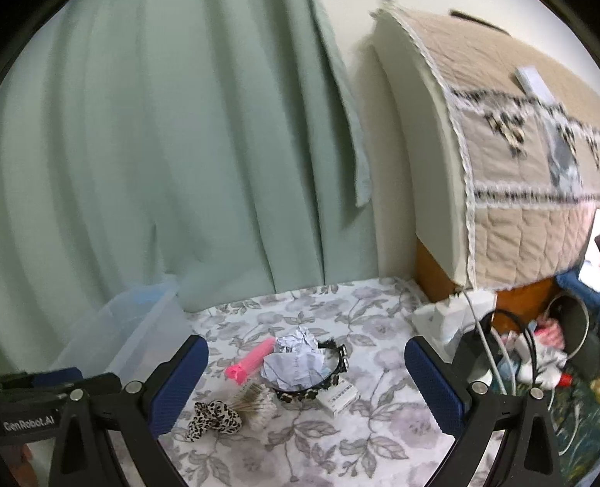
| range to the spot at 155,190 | 44.3cm |
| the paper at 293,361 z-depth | 27.5cm |
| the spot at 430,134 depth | 28.9cm |
